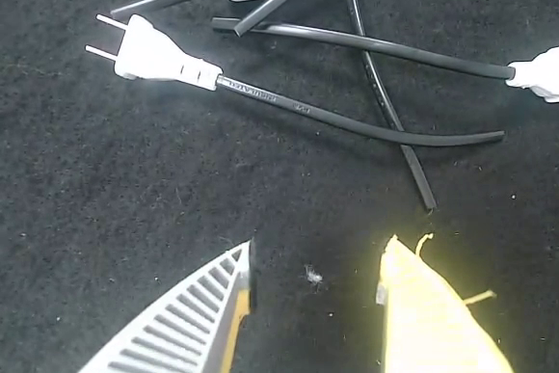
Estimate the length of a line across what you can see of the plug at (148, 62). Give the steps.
Actual span ≈ 2.0 cm
Edge pixels: (139, 77), (167, 35)
Span in pixels = √((167 - 139)² + (77 - 35)²) = 50 px
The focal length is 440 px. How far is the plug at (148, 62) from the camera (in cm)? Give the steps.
Distance from the camera = focal length · actual span / span in pixels = 440 · 2.0 / 50 = 17.6 cm
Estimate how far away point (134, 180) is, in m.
0.17
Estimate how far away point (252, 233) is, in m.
0.17
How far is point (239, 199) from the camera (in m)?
0.18
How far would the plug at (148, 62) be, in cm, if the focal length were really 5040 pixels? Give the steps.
Distance from the camera = focal length · actual span / span in pixels = 5040 · 2.0 / 50 = 201.6 cm
